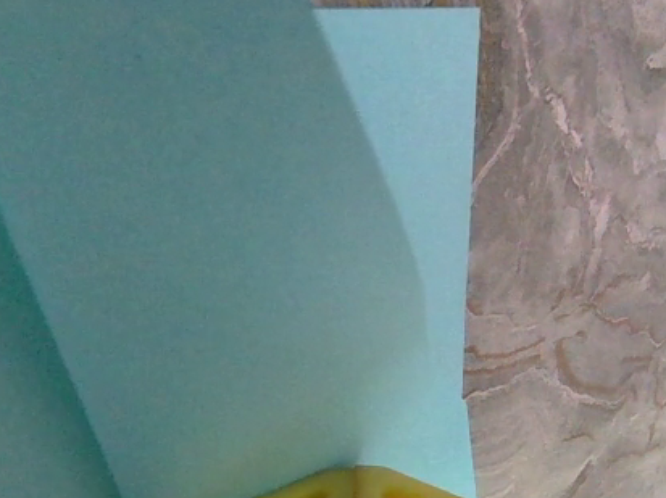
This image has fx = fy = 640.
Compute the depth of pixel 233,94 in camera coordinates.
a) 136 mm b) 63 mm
b)
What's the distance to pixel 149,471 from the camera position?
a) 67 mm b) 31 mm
a)
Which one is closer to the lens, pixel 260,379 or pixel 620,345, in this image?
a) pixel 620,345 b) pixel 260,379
b)
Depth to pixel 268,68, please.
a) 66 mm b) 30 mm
a)
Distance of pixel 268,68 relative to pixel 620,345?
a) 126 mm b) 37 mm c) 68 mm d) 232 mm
a)
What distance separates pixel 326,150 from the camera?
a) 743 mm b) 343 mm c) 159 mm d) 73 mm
d)
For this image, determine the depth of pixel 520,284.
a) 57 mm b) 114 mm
b)
